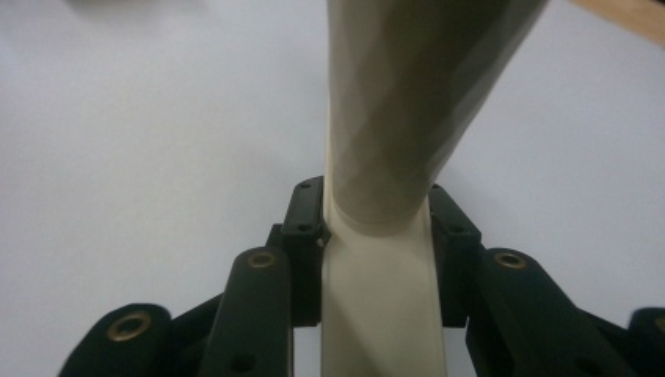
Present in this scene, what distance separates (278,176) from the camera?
0.204 meters

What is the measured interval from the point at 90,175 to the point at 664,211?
0.340 metres

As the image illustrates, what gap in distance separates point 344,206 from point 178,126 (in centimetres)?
17.7

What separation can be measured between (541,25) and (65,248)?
368 millimetres

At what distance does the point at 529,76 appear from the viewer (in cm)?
25.1

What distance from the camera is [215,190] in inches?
7.79

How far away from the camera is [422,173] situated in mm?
62

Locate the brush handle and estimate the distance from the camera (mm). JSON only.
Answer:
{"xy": [377, 266], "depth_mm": 78}

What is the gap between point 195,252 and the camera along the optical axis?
0.181m

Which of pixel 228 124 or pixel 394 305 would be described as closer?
pixel 394 305

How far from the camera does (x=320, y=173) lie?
20.6 cm

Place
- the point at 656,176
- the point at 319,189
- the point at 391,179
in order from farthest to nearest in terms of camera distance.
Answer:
the point at 656,176 > the point at 319,189 > the point at 391,179

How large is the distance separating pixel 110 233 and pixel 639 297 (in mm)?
282

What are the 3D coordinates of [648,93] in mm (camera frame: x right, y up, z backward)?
(230, 69, -246)

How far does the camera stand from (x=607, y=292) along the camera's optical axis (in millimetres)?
177

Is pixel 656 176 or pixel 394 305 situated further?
pixel 656 176

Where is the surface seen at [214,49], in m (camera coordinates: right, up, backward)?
(-0.088, 0.103, -0.252)

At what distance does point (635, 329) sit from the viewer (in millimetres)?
59
